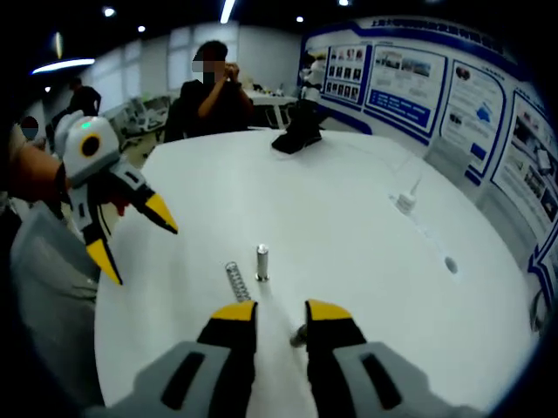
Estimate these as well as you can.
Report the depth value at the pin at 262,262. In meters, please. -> Around 0.183 meters
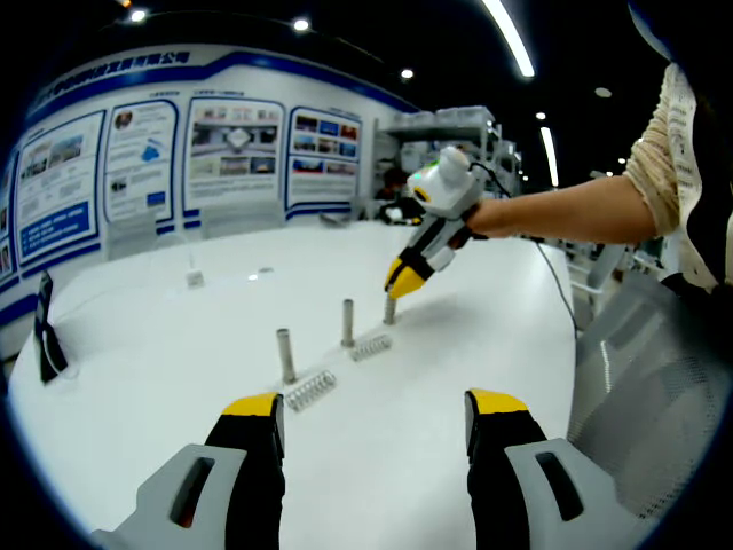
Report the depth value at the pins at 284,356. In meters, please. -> Around 0.204 meters
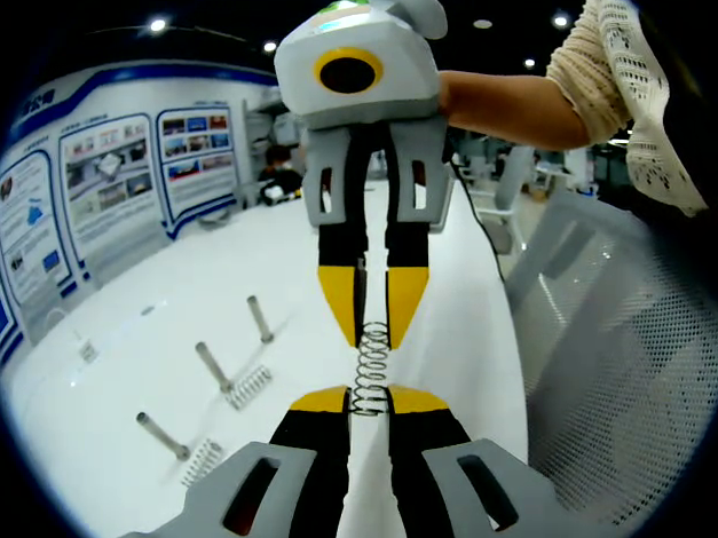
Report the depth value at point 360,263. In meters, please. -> Around 0.128 meters
